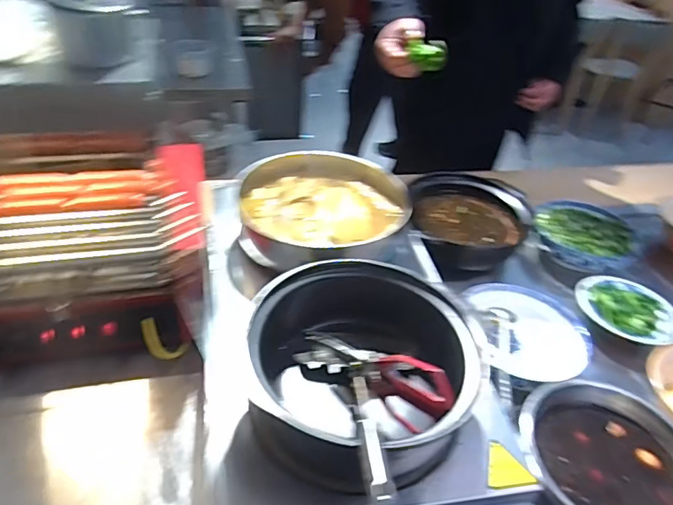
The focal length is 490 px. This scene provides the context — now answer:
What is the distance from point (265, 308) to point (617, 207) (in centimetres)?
104.0

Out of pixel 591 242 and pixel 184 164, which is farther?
pixel 591 242

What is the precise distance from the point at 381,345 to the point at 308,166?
364 mm

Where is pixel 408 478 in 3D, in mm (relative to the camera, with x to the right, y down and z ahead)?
(82, 258, 568)

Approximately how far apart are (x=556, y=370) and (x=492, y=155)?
0.97 meters

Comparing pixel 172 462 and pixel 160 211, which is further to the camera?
pixel 160 211

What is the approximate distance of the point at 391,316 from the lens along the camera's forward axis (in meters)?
0.79

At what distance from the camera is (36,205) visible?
806mm

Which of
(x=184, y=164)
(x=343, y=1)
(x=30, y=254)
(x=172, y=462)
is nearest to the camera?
(x=172, y=462)

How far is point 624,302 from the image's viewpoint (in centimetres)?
91.8

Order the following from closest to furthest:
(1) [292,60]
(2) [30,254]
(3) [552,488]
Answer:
(3) [552,488] → (2) [30,254] → (1) [292,60]

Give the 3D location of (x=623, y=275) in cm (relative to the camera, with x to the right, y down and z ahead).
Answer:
(58.3, 4.7, 103.0)

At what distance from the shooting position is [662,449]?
2.288 ft

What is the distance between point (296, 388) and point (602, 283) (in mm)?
633

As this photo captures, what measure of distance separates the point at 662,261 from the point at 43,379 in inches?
52.61

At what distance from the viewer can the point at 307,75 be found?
238.0cm

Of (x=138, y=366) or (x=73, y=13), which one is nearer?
(x=73, y=13)

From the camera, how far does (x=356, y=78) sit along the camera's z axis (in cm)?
227.0

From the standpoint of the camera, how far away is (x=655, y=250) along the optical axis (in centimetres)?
120.5

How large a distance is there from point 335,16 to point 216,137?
3.186 feet

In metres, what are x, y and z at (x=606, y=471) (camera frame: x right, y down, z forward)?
(0.363, 0.295, 0.683)

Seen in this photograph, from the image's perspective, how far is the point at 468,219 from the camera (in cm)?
107.5

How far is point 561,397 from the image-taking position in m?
0.73
